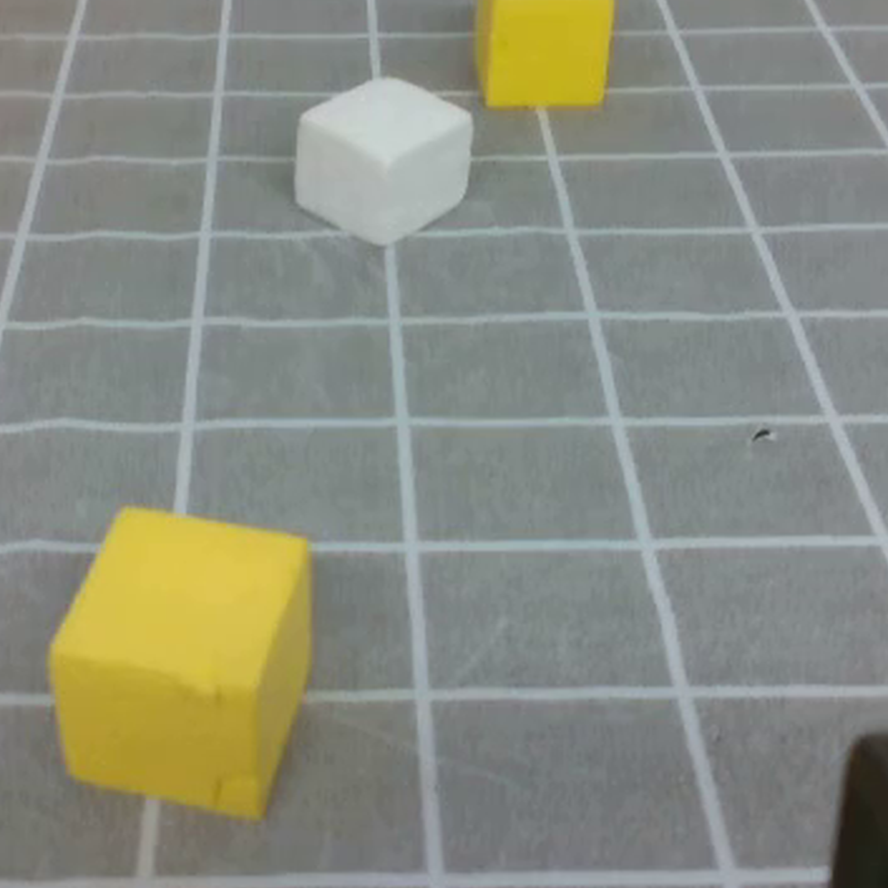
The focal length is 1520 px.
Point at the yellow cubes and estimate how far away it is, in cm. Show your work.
Position in the image: (182, 657)
Opposite edges: (151, 795), (210, 523)
Size in the image = √((210 - 151)² + (795 - 523)²) = 278 px
True size ≈ 4.7 cm
Depth = focal length × true size / size in the image = 1520 × 4.7 / 278 = 25.7 cm
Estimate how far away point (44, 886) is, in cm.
24.9
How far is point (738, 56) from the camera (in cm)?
47.2
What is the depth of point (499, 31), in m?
0.43
